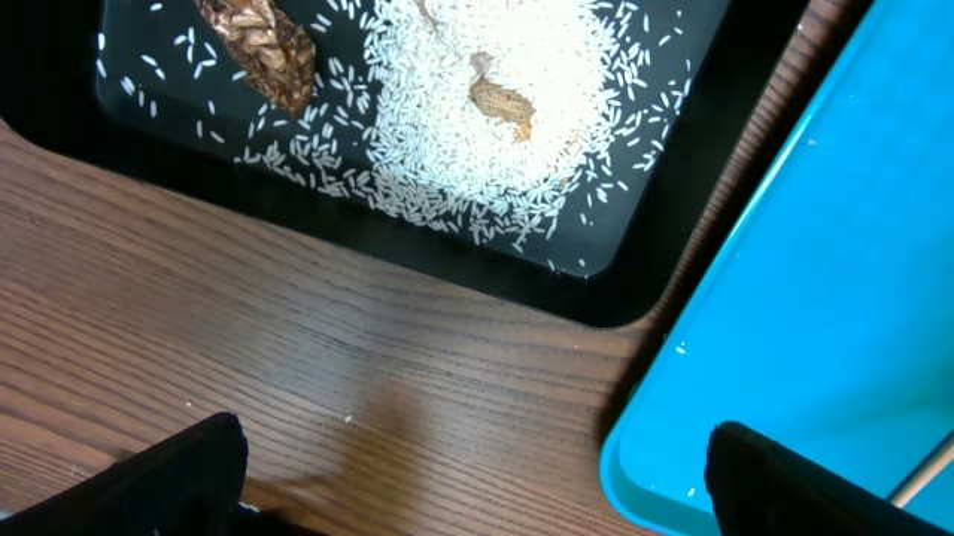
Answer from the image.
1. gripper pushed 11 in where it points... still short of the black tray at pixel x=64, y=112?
No
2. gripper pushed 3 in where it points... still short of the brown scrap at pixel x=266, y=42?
Yes
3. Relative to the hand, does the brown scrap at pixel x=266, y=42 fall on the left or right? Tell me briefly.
From what I can see, left.
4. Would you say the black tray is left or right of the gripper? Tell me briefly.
Pretty sure it's left.
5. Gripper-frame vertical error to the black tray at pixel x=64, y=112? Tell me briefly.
The gripper should go 1.7 in up.
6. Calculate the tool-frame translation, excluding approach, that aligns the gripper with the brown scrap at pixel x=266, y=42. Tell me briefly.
You'd move 3.1 in left and 2.7 in up.
